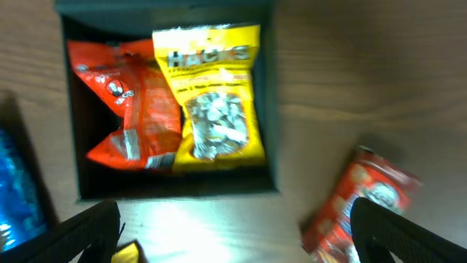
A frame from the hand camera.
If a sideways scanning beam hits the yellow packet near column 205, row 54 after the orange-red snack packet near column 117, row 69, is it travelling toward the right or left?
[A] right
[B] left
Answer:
A
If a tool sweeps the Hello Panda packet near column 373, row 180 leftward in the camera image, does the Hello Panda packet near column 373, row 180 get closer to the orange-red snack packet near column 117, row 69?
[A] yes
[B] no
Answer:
A
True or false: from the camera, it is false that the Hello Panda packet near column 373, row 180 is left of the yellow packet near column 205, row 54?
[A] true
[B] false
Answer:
A
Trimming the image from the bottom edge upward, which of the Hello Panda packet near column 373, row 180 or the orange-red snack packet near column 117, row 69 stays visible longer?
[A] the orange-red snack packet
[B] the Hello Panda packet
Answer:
A
